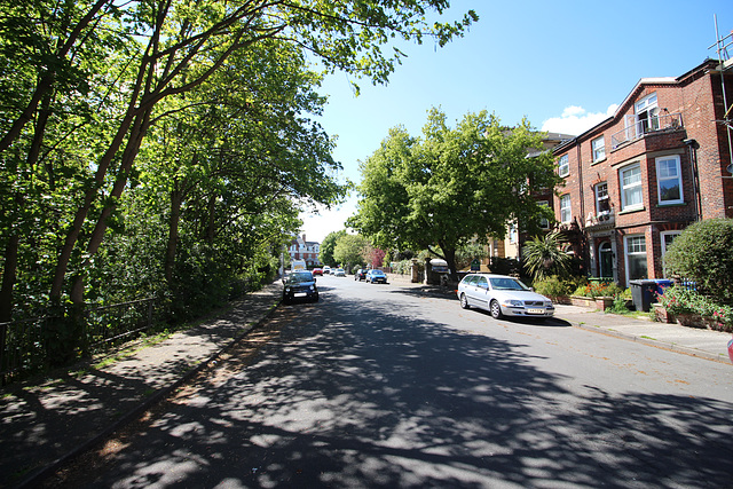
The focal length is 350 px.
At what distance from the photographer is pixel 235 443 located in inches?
141

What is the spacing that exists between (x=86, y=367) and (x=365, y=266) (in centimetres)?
6794

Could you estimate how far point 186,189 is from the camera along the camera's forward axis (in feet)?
42.5

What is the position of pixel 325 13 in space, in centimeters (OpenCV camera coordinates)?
(-87, -493, 754)

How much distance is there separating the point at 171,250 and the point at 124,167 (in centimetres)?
556

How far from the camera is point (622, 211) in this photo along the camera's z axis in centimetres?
1712

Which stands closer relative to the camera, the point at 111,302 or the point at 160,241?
the point at 111,302

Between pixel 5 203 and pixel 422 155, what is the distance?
21441 millimetres

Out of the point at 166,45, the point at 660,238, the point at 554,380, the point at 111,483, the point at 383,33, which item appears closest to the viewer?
the point at 111,483

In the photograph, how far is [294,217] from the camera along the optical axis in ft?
70.9

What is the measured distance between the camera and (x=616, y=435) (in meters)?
3.64

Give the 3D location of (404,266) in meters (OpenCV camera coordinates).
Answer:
(5.12, 2.90, 47.16)

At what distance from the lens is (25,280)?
6996 mm

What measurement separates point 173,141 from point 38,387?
7329mm

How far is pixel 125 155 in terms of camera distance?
7113 mm

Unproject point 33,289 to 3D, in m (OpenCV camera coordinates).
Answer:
(-6.63, 0.89, 7.05)

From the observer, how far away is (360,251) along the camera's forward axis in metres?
67.4

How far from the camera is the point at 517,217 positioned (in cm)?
2256

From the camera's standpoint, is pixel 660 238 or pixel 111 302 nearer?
pixel 111 302

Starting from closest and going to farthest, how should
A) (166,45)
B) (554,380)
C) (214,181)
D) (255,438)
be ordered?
(255,438) < (554,380) < (166,45) < (214,181)

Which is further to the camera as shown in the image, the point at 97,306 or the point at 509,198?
the point at 509,198

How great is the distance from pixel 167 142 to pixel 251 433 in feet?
33.9

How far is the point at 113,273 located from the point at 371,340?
7.59 m
